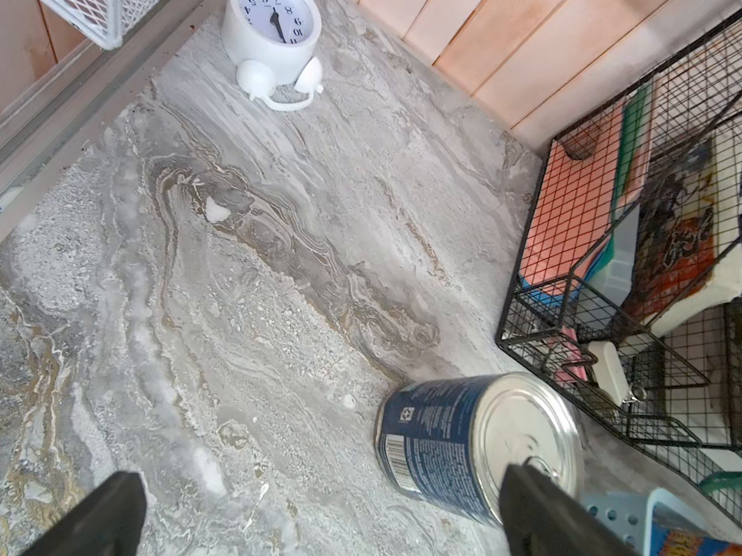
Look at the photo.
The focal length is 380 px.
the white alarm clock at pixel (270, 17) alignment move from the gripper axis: 4.8 cm to the left; 12.2 cm up.
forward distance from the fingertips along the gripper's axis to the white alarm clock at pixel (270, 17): 34.7 cm.
